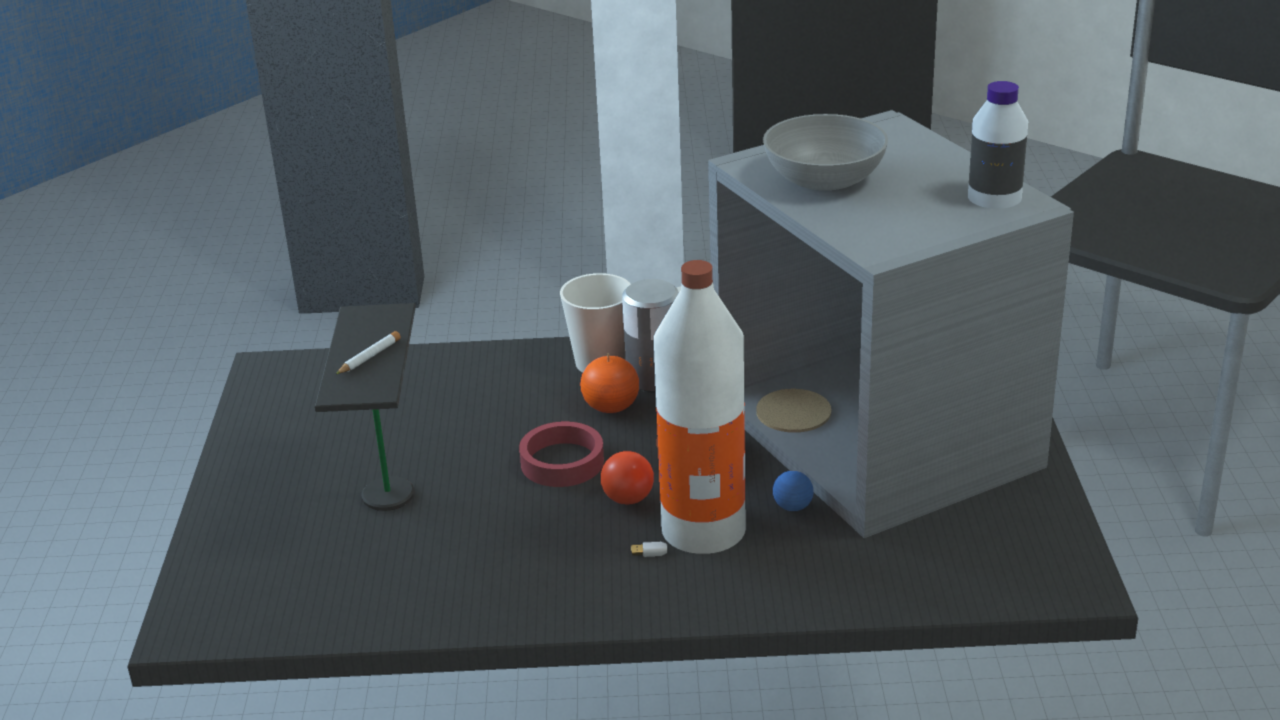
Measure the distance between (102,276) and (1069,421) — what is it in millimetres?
2141

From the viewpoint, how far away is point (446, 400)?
1998 millimetres

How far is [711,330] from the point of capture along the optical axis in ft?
5.272

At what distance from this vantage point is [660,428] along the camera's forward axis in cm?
168.0

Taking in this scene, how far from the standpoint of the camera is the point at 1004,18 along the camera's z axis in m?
4.118

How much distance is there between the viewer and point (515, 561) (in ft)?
5.677

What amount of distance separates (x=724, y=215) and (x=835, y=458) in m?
0.292

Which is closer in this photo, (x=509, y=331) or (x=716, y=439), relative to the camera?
(x=716, y=439)

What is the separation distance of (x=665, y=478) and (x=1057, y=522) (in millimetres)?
414

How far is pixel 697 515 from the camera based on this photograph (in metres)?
1.703

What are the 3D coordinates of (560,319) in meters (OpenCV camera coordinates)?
(-0.168, -0.085, 3.541)

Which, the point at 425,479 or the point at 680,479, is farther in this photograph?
the point at 425,479

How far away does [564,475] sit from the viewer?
183.1 centimetres

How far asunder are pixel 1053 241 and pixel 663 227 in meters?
1.759

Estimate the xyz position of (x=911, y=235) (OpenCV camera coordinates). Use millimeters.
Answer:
(266, -122, 1643)

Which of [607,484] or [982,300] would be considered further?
[607,484]

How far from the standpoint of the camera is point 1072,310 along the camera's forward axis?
348.6 cm

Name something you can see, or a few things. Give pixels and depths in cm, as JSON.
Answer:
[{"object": "cup", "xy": [595, 316], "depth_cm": 197.5}, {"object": "ball", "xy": [627, 477], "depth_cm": 177.1}]
